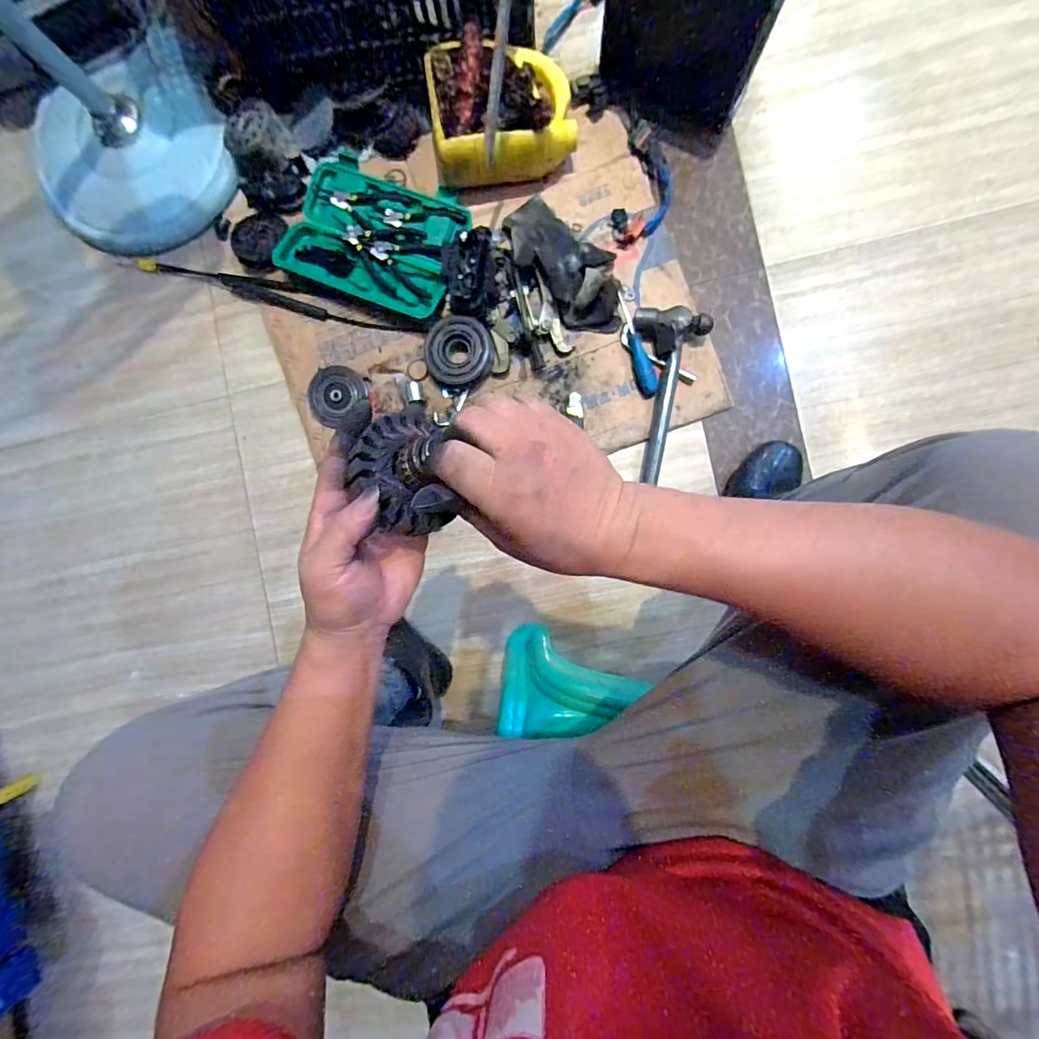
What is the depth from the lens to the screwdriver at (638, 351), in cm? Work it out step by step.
Edge pixels: (618, 291), (653, 397)
True span parallel to the image plane ≈ 18.2 cm
Apparent span = √((653 − 618)² + (397 − 291)²) = 112 px
Focal length ≈ 450 px
Depth = focal length × true span / apparent span = 450 × 18.2 / 112 = 73.1 cm
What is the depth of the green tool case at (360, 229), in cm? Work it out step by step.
Edge pixels: (282, 237), (443, 303)
True span parallel to the image plane ≈ 30.3 cm
Apparent span = √((443 − 282)² + (303 − 237)²) = 174 px
Depth = focal length × true span / apparent span = 450 × 30.3 / 174 = 78.4 cm
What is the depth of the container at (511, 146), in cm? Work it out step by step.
Edge pixels: (431, 123), (577, 123)
True span parallel to the image plane ≈ 23.4 cm
Apparent span = 577 − 431 = 146 px
Depth = focal length × true span / apparent span = 450 × 23.4 / 146 = 72.1 cm
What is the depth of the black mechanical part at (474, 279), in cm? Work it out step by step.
Edge pixels: (471, 229), (484, 322)
True span parallel to the image plane ≈ 15.2 cm
Apparent span = √((484 − 471)² + (322 − 229)²) = 94 px
Depth = focal length × true span / apparent span = 450 × 15.2 / 94 = 72.8 cm
